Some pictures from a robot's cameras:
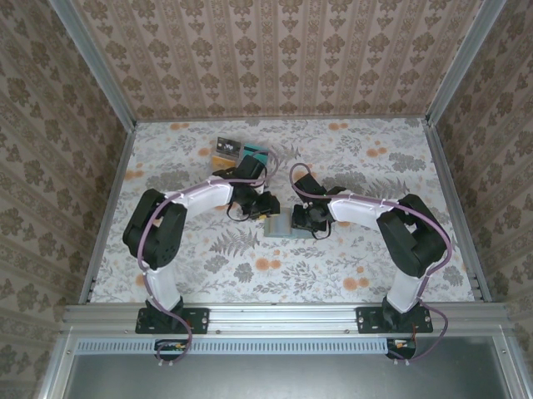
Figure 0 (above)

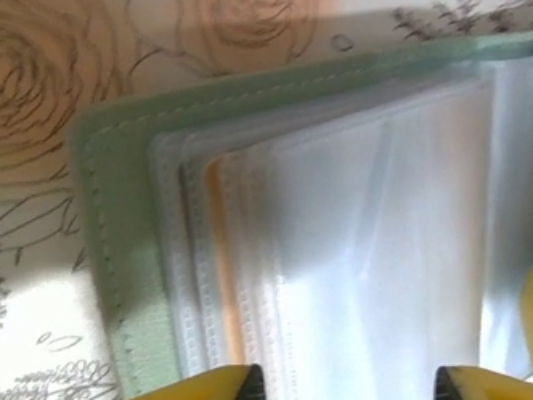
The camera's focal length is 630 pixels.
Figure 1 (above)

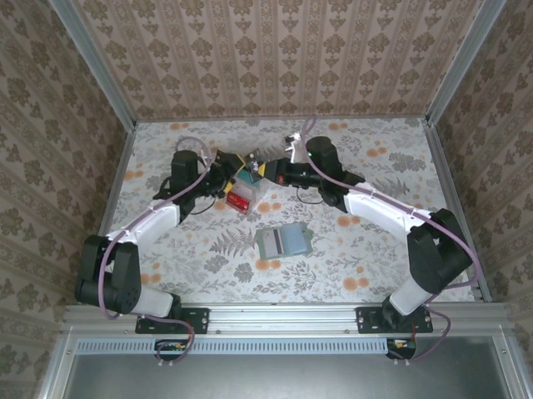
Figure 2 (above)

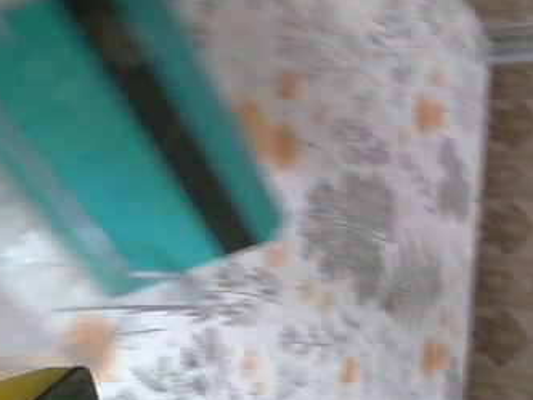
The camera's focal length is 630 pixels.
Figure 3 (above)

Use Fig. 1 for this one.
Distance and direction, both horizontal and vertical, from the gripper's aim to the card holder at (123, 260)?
0.04 m left / 0.01 m up
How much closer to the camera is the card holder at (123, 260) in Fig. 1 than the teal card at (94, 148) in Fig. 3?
0.04 m
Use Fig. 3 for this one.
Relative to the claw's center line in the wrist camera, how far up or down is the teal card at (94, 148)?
0.01 m up
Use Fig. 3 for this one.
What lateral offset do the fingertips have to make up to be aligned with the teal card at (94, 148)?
0.06 m left
